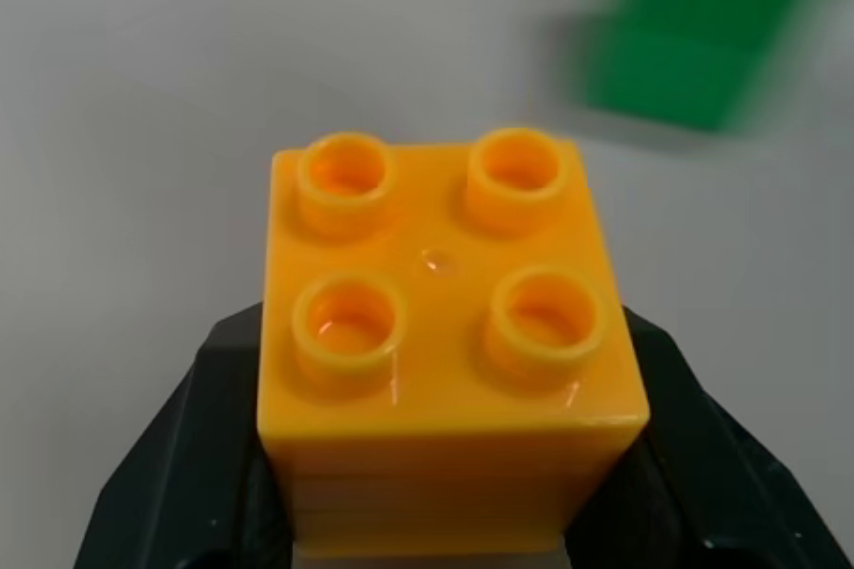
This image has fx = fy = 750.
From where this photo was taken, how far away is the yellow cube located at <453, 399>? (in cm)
around 6.4 cm
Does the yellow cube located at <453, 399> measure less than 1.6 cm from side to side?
nope
